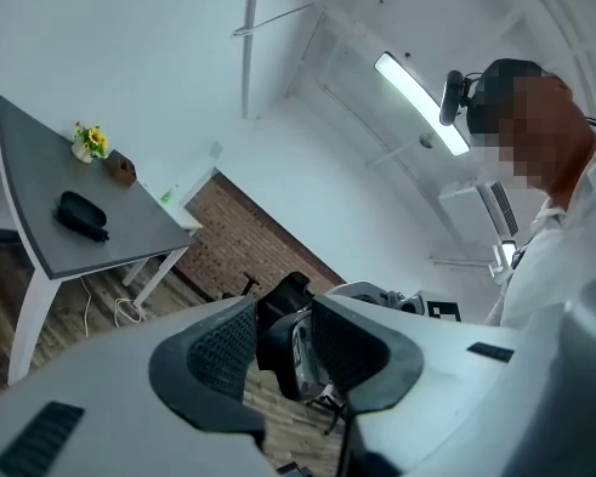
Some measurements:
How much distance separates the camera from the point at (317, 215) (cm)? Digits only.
236.3
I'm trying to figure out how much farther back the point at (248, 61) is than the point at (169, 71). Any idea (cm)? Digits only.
39.7
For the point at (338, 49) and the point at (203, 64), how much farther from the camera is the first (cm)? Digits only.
44.0
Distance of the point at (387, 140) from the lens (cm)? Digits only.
199.4
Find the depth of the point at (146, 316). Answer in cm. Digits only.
116.8
